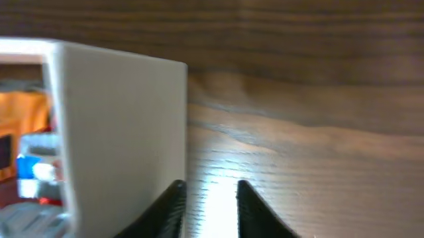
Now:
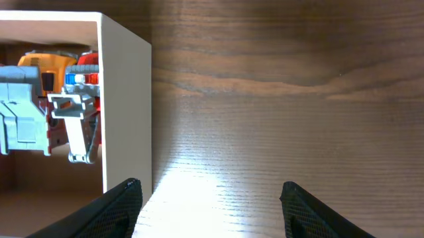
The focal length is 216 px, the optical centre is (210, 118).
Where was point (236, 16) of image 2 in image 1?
[347, 11]
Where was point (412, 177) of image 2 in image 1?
out of view
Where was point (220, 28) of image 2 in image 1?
[314, 36]
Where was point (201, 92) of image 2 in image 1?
[271, 148]
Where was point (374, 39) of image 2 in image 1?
out of view
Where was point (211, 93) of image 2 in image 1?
[287, 150]
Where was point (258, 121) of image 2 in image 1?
[369, 200]
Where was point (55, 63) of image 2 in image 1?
[13, 112]
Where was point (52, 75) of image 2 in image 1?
[8, 137]
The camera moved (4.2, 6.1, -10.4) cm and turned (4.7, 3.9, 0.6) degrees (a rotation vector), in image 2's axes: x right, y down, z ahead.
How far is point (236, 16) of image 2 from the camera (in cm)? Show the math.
In image 1: (347, 11)
Lens distortion: small
With the camera's turn undone = (347, 11) rotated by (-4.7, -3.9, -0.6) degrees = (322, 35)
Shift in x = 322 - 236 = 86 px
Pixels from centre = 322 - 210 = 112 px
Depth = (focal length * move right - pixels from centre * move ahead) / shift = (216 * 4.2 - 112 * (-10.4)) / 86 = (907.2 - (-1164.8)) / 86 = 2072 / 86 = 24.1 cm
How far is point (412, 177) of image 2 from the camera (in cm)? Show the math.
In image 1: out of view, so can't triangulate
Depth by eye ~ 24.1 cm
